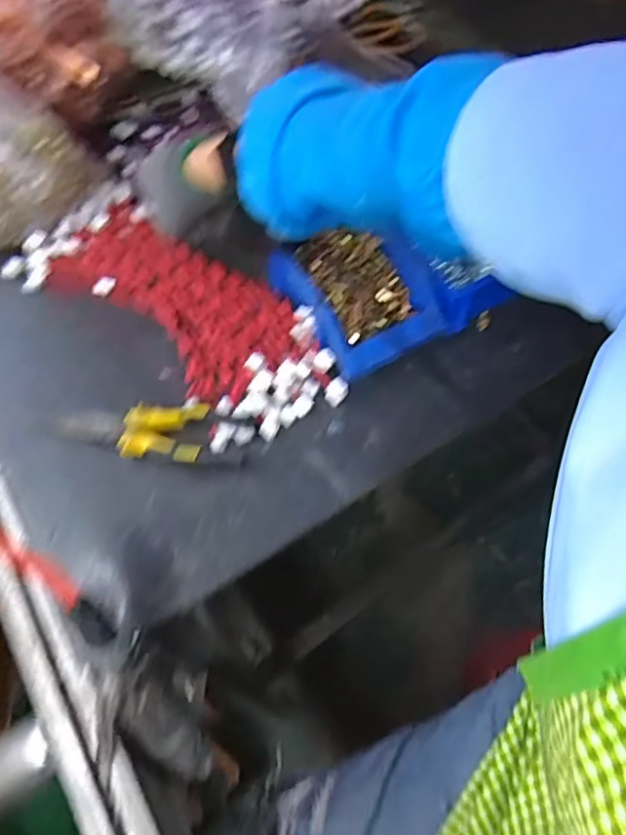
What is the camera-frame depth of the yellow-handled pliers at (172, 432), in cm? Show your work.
Edges: (57, 428), (254, 428)
Actual span across the view ≈ 17.7 cm
Apparent span = 254 − 57 = 197 px
Focal length ≈ 600 px
Distance = focal length × actual span / apparent span = 600 × 17.7 / 197 = 53.9 cm
